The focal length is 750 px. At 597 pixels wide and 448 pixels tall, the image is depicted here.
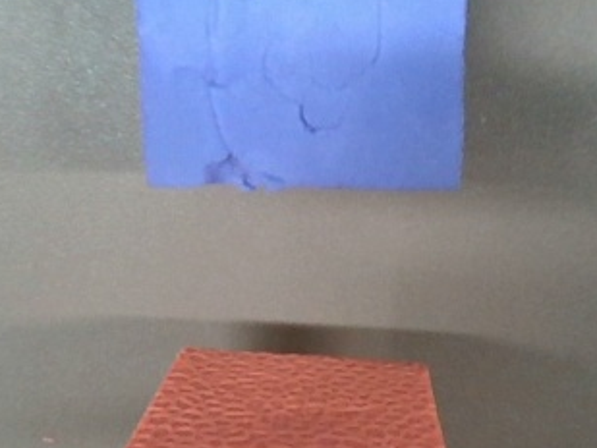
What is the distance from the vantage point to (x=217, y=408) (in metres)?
0.15

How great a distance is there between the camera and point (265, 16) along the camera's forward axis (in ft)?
0.47

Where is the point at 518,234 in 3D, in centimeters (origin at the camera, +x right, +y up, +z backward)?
(6.1, -0.3, -20.5)

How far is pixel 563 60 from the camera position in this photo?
0.643ft

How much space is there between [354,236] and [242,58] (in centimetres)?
7.7

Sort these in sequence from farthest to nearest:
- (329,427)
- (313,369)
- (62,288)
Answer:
(62,288) → (313,369) → (329,427)

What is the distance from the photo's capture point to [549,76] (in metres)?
0.20

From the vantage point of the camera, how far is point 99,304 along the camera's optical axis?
0.22 m

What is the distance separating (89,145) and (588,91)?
0.436 ft

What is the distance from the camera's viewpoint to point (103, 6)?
7.98 inches

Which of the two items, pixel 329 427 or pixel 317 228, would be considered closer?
pixel 329 427

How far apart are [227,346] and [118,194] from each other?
5.2cm

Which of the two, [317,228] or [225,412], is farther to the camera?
[317,228]

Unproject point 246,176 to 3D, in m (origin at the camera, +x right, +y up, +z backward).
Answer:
(-0.010, 0.009, -0.152)

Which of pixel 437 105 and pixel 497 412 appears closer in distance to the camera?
pixel 437 105

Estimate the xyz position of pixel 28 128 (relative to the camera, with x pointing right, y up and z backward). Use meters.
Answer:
(-0.073, 0.025, -0.210)

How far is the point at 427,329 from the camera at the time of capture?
212mm

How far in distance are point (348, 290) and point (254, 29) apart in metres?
0.09

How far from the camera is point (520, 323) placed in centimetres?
20.9

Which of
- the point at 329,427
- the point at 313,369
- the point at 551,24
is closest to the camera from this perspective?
the point at 329,427

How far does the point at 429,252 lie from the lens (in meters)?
0.21

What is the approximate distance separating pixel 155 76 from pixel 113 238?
80 millimetres

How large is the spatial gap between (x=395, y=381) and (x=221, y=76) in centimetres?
7.6
